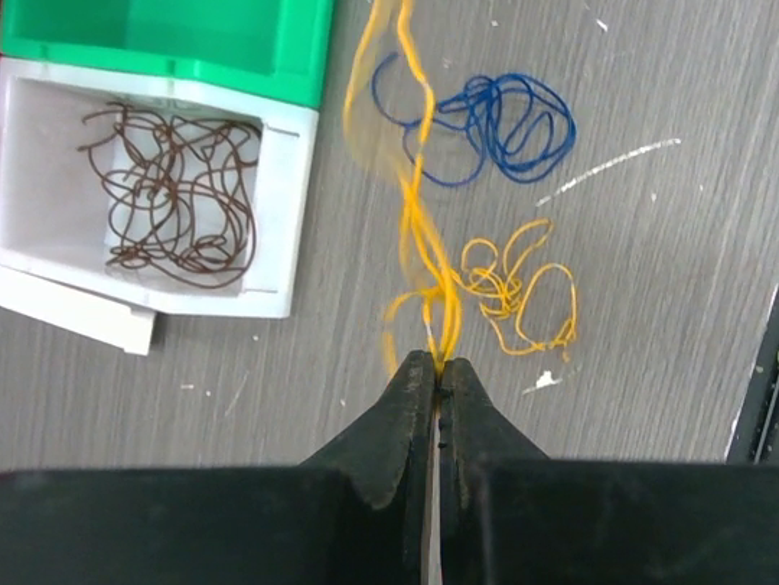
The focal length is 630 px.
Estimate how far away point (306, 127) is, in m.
0.35
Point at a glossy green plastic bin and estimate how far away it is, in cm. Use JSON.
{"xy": [204, 10], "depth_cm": 39.8}
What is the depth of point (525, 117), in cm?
33.9
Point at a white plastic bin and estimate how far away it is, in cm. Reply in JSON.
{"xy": [51, 239], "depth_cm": 39.4}
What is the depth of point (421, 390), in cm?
11.5
